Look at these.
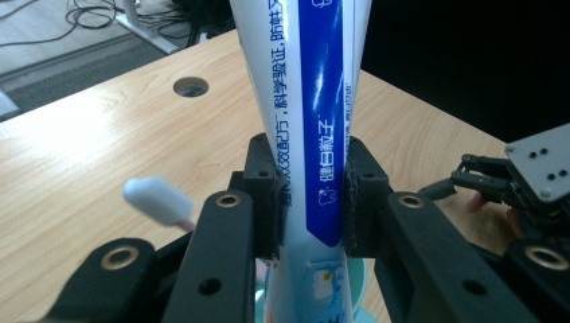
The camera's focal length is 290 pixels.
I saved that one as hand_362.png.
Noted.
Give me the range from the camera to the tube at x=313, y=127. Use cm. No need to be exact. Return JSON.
{"answer_cm": 8}
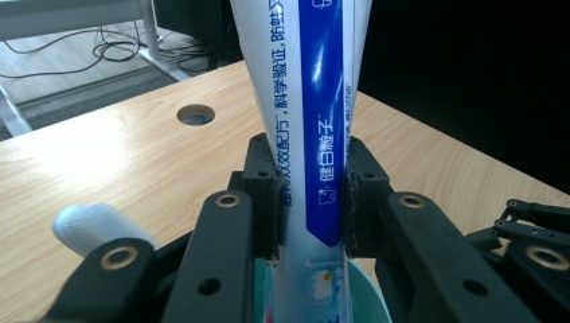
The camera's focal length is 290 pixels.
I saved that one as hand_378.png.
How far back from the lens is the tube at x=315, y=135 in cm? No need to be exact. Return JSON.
{"answer_cm": 8}
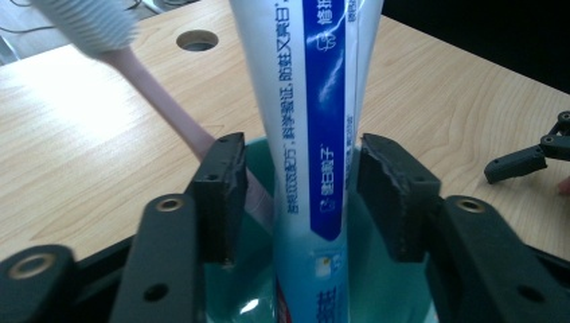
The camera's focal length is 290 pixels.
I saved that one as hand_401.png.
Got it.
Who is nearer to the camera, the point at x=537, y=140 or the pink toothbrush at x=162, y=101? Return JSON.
{"answer": "pink toothbrush at x=162, y=101"}
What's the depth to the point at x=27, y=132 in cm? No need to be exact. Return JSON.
{"answer_cm": 24}
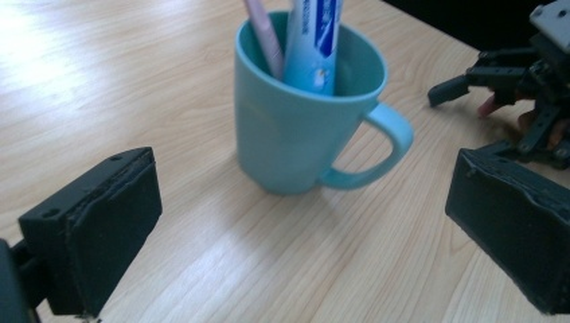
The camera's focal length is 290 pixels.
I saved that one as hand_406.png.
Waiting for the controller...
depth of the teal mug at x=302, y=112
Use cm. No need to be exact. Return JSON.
{"answer_cm": 15}
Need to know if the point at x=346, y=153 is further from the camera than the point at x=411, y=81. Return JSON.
{"answer": false}
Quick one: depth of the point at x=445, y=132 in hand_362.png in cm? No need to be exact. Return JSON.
{"answer_cm": 43}
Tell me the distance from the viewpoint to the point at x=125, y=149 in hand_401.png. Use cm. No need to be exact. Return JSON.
{"answer_cm": 24}
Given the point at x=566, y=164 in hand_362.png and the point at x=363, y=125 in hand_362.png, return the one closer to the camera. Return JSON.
{"answer": "point at x=566, y=164 in hand_362.png"}
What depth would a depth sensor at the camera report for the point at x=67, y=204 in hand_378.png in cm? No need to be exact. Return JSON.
{"answer_cm": 26}
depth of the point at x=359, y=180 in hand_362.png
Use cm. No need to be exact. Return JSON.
{"answer_cm": 8}
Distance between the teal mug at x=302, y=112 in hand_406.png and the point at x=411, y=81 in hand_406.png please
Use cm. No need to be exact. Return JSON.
{"answer_cm": 27}
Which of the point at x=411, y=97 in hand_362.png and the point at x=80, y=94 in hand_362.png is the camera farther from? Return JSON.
{"answer": "point at x=411, y=97 in hand_362.png"}
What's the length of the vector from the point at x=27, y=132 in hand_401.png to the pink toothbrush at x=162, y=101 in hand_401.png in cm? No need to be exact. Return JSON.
{"answer_cm": 23}
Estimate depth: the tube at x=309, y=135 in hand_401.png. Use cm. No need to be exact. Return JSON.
{"answer_cm": 8}
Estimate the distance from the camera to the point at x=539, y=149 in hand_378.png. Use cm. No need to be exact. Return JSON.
{"answer_cm": 49}
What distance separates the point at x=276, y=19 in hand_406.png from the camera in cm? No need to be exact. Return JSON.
{"answer_cm": 18}
